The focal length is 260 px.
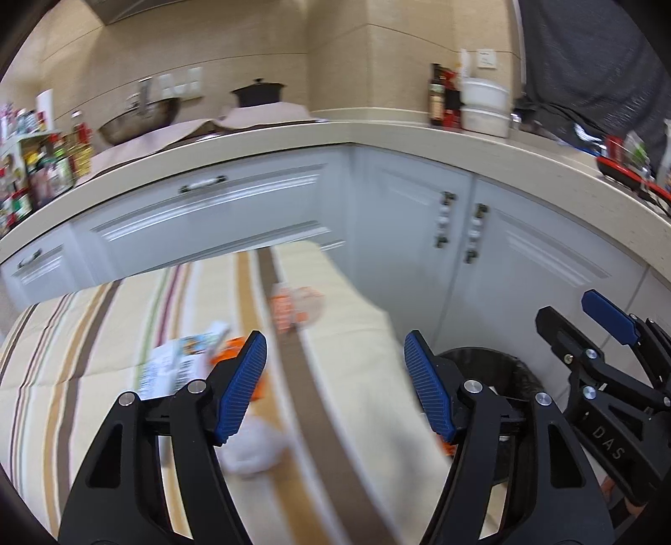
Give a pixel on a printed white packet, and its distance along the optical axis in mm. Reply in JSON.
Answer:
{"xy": [180, 365], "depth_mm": 180}

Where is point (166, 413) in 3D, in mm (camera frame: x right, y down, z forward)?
(-58, 48, 64)

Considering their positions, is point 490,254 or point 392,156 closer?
point 490,254

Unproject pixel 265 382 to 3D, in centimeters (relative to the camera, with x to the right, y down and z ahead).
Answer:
(-6.3, 9.8, 20.6)

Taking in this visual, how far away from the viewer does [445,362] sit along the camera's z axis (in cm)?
9.0

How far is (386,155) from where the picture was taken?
0.575m

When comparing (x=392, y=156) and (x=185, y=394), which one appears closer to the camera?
(x=185, y=394)

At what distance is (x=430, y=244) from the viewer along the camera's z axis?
0.546 meters

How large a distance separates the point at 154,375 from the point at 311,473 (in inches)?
6.29

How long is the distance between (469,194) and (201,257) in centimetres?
64.0

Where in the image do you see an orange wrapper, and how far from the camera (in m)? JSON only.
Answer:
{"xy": [228, 350], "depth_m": 0.191}

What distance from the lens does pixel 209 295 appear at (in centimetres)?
30.9

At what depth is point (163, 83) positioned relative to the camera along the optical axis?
24.88 inches

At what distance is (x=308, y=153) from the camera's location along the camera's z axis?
0.630 metres

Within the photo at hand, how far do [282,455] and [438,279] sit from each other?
1.634 feet

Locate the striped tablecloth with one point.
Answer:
[105,335]

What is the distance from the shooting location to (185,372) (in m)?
0.173

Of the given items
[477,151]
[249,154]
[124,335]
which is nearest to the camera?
[124,335]

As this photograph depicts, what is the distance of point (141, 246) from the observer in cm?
51.6

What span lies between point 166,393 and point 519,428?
0.242 meters

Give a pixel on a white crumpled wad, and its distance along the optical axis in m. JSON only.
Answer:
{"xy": [255, 449], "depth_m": 0.125}
